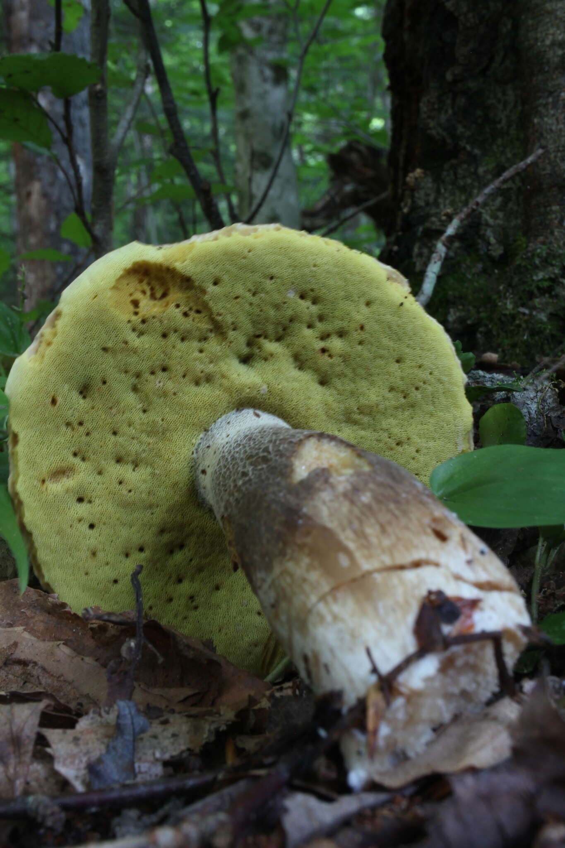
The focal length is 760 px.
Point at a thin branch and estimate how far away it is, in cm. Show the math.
Pixel: (460, 220)
Edge pixels: (416, 298), (539, 148)
Span in pixels = √((539 - 416)² + (298 - 148)²) = 194 px
Physical span ≈ 7.9 cm
Distance = focal length × physical span / span in pixels = 760 × 7.9 / 194 = 30.9 cm
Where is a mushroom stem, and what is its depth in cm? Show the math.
Pixel: (360, 572)
Edge pixels: (215, 422), (484, 699)
Span in pixels = √((484 - 215)² + (699 - 422)²) = 386 px
Physical span ≈ 8.4 cm
Distance = focal length × physical span / span in pixels = 760 × 8.4 / 386 = 16.5 cm
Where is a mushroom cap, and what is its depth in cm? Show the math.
Pixel: (195, 373)
Edge pixels: (26, 529), (402, 281)
Span in pixels = √((402 - 26)² + (529 - 281)²) = 450 px
Physical span ≈ 13.0 cm
Distance = focal length × physical span / span in pixels = 760 × 13.0 / 450 = 22.0 cm
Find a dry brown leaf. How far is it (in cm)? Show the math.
Pixel: (146, 744)
Edge pixels: (52, 754), (232, 720)
Span in pixels = √((232 - 52)² + (754 - 720)²) = 183 px
Physical span ≈ 4.2 cm
Distance = focal length × physical span / span in pixels = 760 × 4.2 / 183 = 17.4 cm
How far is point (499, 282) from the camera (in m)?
0.326
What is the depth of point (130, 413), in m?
0.219
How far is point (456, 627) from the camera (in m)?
0.155
